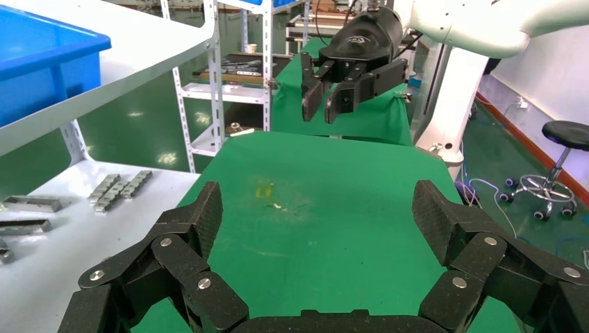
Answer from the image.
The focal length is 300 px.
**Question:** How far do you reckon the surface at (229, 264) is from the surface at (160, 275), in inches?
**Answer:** 16.1 in or so.

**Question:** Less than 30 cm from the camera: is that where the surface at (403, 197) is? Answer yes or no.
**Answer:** No

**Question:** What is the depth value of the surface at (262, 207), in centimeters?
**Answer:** That's 60.6 cm.

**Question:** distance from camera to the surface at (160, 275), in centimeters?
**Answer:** Its depth is about 10.1 cm.

